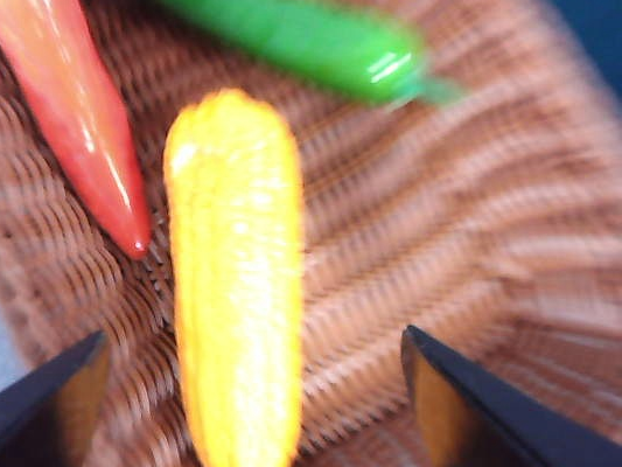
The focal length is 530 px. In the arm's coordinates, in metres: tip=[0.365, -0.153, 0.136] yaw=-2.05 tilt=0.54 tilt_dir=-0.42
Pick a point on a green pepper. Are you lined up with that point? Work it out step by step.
Green pepper: pixel (285, 27)
Spot straight below the gripper: (266, 333)
Offset right in the picture ≈ 0.008 m
Offset up in the picture ≈ 0.117 m
Picture right, in the arm's axes = (cos(yaw), sin(yaw)) = (cos(-2.05), sin(-2.05)) = (-0.461, -0.887)
Picture up, in the arm's axes = (-sin(yaw), cos(yaw)) = (0.887, -0.461)
Move = offset right · picture right + offset up · picture up = 0.008 · (-0.461, -0.887) + 0.117 · (0.887, -0.461) = (0.100, -0.061) m
New position = tip + move = (0.365, -0.153) + (0.100, -0.061) = (0.465, -0.214) m
Length of the move = √(0.100² + (-0.061)²) = 0.117 m
Lined up (within 0.02 m)? 0.117 ≥ 0.02, so no
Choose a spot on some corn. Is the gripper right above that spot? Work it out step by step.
Corn: pixel (233, 286)
Spot straight below the gripper: (266, 333)
Offset right in the picture ≈ -0.011 m
Offset up in the picture ≈ 0.015 m
Picture right, in the arm's axes = (cos(yaw), sin(yaw)) = (cos(-2.05), sin(-2.05)) = (-0.461, -0.887)
Picture up, in the arm's axes = (-sin(yaw), cos(yaw)) = (0.887, -0.461)
Move = offset right · picture right + offset up · picture up = -0.011 · (-0.461, -0.887) + 0.015 · (0.887, -0.461) = (0.018, 0.003) m
New position = tip + move = (0.365, -0.153) + (0.018, 0.003) = (0.383, -0.150) m
Length of the move = √(0.018² + 0.003²) = 0.018 m
Lined up (within 0.02 m)? 0.018 < 0.02, so yes
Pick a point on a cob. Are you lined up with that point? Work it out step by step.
Cob: pixel (249, 402)
Spot straight below the gripper: (266, 333)
Offset right in the picture ≈ -0.006 m
Offset up in the picture ≈ -0.021 m
Picture right, in the arm's axes = (cos(yaw), sin(yaw)) = (cos(-2.05), sin(-2.05)) = (-0.461, -0.887)
Picture up, in the arm's axes = (-sin(yaw), cos(yaw)) = (0.887, -0.461)
Move = offset right · picture right + offset up · picture up = -0.006 · (-0.461, -0.887) + (-0.021) · (0.887, -0.461) = (-0.016, 0.015) m
New position = tip + move = (0.365, -0.153) + (-0.016, 0.015) = (0.349, -0.138) m
Length of the move = √((-0.016)² + 0.015²) = 0.022 m
Lined up (within 0.02 m)? 0.022 ≥ 0.02, so no
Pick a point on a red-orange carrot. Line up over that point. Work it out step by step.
Red-orange carrot: pixel (50, 76)
Spot straight below the gripper: (266, 333)
Offset right in the picture ≈ -0.078 m
Offset up in the picture ≈ 0.091 m
Picture right, in the arm's axes = (cos(yaw), sin(yaw)) = (cos(-2.05), sin(-2.05)) = (-0.461, -0.887)
Picture up, in the arm's axes = (-sin(yaw), cos(yaw)) = (0.887, -0.461)
Move = offset right · picture right + offset up · picture up = -0.078 · (-0.461, -0.887) + 0.091 · (0.887, -0.461) = (0.117, 0.027) m
New position = tip + move = (0.365, -0.153) + (0.117, 0.027) = (0.482, -0.126) m
Length of the move = √(0.117² + 0.027²) = 0.120 m
Lined up to begin with (within 0.02 m)? 0.120 ≥ 0.02, so no
